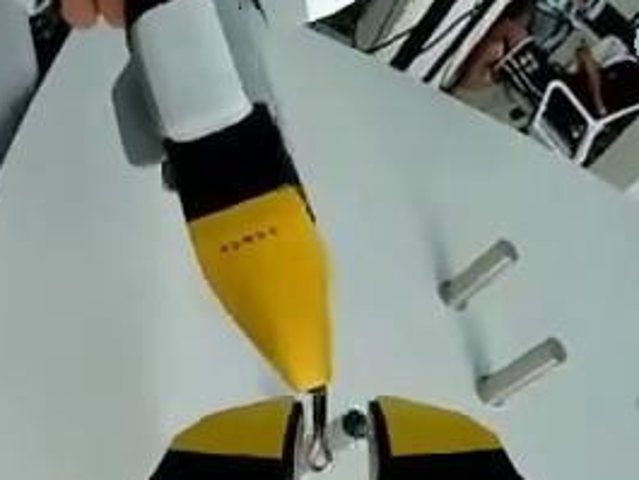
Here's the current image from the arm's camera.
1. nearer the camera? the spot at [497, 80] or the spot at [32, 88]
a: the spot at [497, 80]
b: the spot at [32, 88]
b: the spot at [32, 88]
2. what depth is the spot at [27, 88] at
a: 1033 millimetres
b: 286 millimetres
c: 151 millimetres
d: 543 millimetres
b: 286 millimetres
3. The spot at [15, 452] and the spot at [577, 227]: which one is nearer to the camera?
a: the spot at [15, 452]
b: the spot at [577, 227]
a: the spot at [15, 452]
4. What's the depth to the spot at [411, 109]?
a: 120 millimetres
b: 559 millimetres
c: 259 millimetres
b: 559 millimetres
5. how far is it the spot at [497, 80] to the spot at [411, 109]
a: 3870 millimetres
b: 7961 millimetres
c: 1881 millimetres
c: 1881 millimetres
